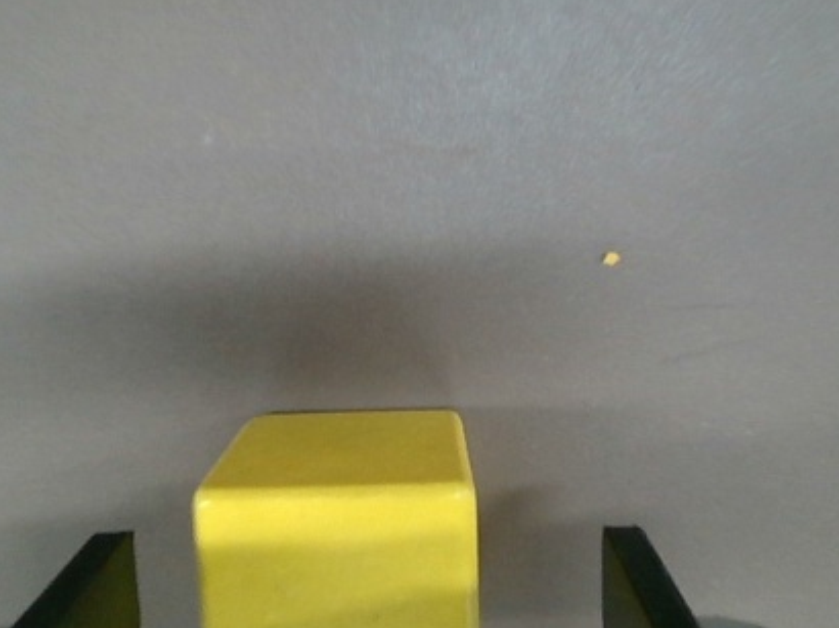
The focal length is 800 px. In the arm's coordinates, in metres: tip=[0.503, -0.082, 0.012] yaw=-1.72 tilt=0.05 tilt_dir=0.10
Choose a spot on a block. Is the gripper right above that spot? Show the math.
Block: at (338, 569)
Spot straight below the gripper: (370, 544)
Error right in the image ≈ -0.003 m
Error up in the image ≈ 0.010 m (measured parallel to the ground, though from here the point appears below the landing spot)
Image right, in the arm's axes = (cos(yaw), sin(yaw)) = (cos(-1.72), sin(-1.72)) = (-0.149, -0.989)
Image up, in the arm's axes = (-sin(yaw), cos(yaw)) = (0.989, -0.149)
Move = error right · image right + error up · image up = -0.003 · (-0.149, -0.989) + 0.010 · (0.989, -0.149) = (0.010, 0.001) m
Target = tip + move = (0.503, -0.082) + (0.010, 0.001) = (0.513, -0.081) m
Length of the move = √(0.010² + 0.001²) = 0.010 m
Lined up (within 0.02 m)? 0.010 < 0.02, so yes
